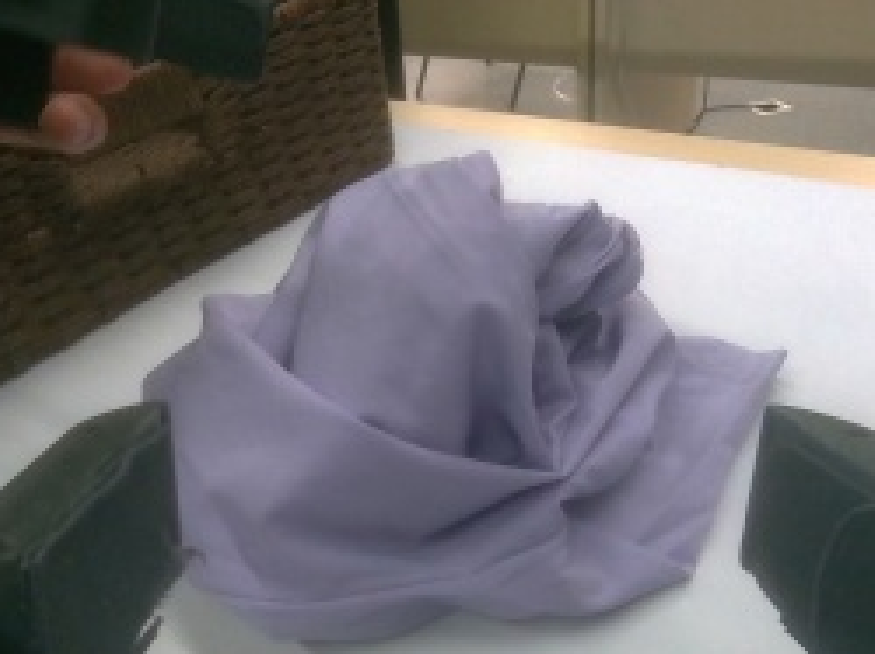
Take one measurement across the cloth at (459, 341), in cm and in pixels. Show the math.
Actual size: about 13.2 cm
Opposite edges: (440, 162), (490, 617)
Size in the image = sqrt((490 - 440)^2 + (617 - 162)^2) = 458 px
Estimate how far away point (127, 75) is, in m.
0.217
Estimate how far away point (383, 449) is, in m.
0.193
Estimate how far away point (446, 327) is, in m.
0.194
